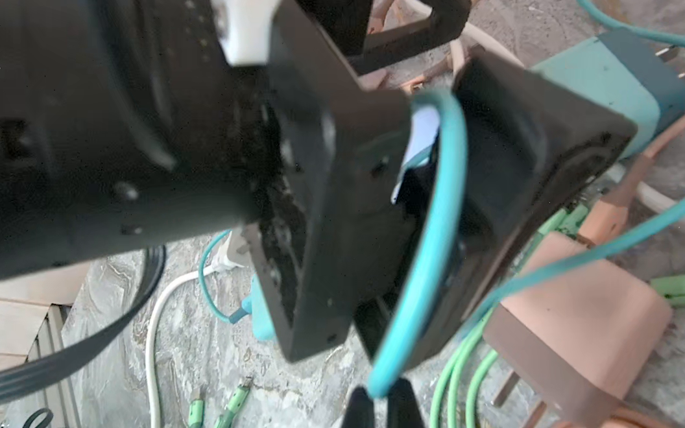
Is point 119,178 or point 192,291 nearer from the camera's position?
point 119,178

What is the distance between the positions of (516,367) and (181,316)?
0.303 m

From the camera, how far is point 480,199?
73 millimetres

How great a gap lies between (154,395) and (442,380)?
0.263m

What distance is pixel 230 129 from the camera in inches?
3.02

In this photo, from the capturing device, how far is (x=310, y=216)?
0.228 feet

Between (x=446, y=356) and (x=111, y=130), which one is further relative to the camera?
(x=446, y=356)

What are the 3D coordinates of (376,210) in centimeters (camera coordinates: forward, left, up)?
(6.9, -0.5, 0.1)

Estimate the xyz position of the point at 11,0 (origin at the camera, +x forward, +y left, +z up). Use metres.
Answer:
(0.066, 0.050, 0.031)

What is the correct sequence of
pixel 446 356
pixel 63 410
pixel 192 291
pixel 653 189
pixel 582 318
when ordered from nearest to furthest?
pixel 582 318, pixel 653 189, pixel 446 356, pixel 192 291, pixel 63 410

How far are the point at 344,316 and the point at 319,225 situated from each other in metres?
0.029

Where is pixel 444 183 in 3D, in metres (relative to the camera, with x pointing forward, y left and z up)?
(0.070, -0.017, 0.005)

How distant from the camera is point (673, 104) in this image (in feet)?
0.449

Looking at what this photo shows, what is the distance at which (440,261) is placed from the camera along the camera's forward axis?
72 mm

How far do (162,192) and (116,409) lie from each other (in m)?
0.411

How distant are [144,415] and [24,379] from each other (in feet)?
0.977

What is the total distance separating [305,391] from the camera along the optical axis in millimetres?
261

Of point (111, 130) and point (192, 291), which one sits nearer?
point (111, 130)

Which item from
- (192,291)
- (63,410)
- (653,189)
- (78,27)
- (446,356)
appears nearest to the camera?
(78,27)

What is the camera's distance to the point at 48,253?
0.078m

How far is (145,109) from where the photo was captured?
6.9cm

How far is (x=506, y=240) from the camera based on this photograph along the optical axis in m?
0.075
